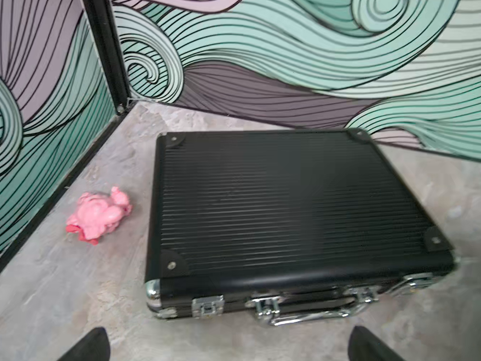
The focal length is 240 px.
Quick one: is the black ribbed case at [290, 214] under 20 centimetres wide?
no

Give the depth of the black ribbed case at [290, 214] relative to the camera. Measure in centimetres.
The black ribbed case at [290, 214] lies at roughly 24.7 centimetres from the camera.

